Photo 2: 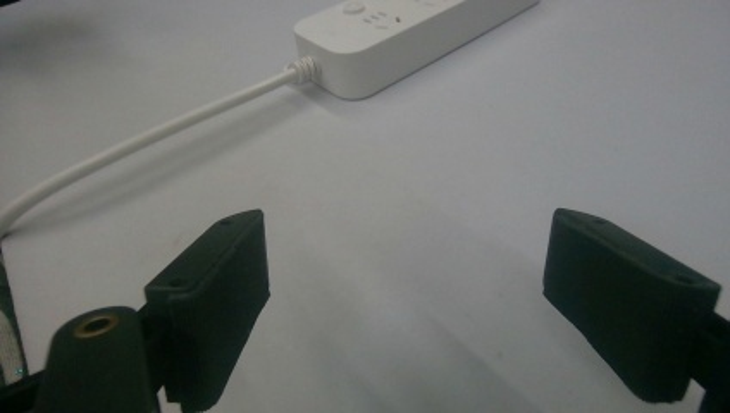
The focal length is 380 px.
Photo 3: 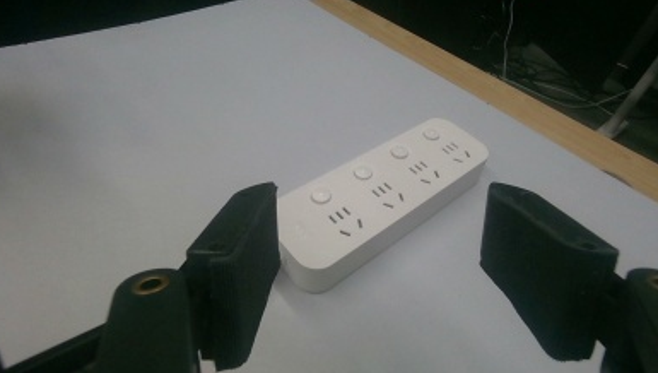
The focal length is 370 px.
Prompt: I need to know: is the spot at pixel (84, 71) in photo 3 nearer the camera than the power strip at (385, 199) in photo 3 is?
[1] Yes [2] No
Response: 2

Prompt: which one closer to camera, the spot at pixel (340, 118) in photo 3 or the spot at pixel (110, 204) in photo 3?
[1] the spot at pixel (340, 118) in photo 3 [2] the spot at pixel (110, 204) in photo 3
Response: 2

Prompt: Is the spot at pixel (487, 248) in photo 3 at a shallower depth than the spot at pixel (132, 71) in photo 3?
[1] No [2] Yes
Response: 2

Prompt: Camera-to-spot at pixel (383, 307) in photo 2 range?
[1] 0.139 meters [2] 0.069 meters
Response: 1

